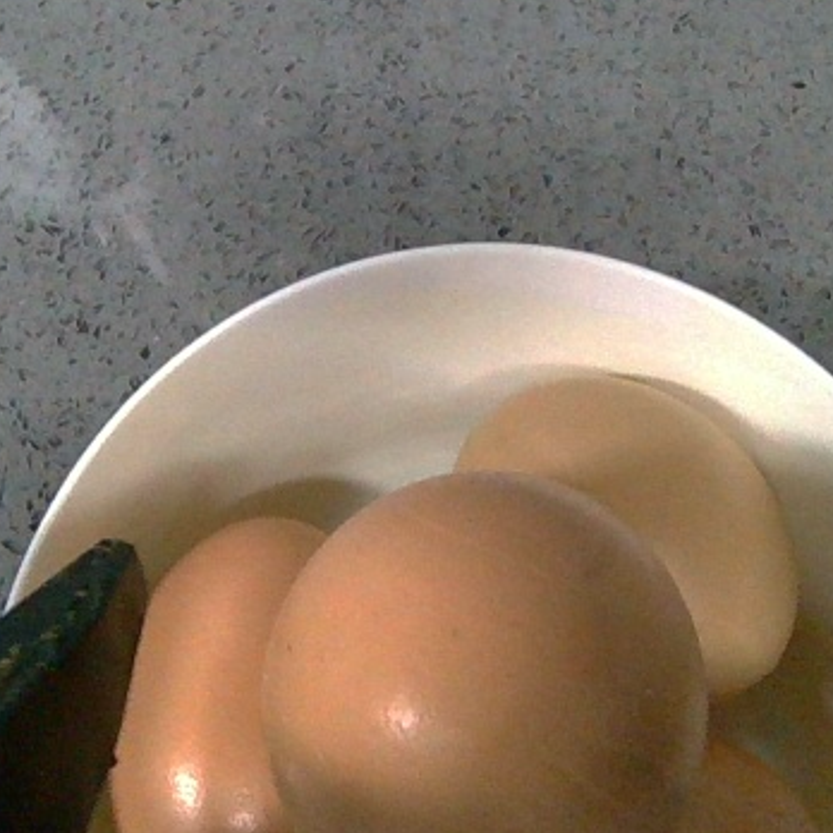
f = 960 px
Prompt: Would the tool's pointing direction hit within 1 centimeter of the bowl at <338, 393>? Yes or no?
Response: no

